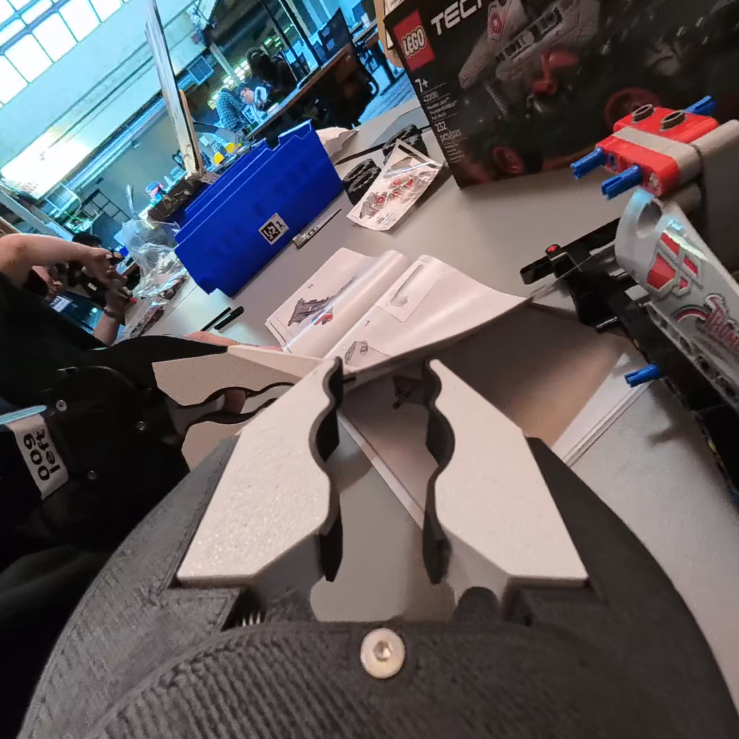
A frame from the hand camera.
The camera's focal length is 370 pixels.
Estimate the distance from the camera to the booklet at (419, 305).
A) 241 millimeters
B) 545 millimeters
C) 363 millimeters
A

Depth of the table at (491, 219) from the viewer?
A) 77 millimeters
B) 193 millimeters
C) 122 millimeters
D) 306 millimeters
D

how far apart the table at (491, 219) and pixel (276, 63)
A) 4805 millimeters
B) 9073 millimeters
A

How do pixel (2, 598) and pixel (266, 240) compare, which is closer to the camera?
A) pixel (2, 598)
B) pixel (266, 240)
A

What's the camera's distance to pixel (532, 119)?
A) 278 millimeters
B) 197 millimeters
A

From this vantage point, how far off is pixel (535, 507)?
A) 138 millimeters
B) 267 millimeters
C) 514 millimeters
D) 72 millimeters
D

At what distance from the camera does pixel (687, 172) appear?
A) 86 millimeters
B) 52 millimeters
A

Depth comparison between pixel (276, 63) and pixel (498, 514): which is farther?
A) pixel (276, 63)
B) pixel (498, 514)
A

